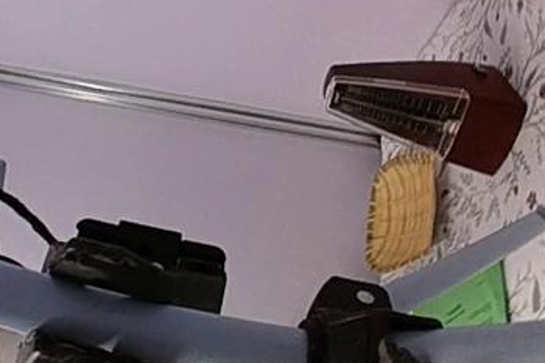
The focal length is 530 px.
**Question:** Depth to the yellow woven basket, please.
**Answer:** 747 mm.

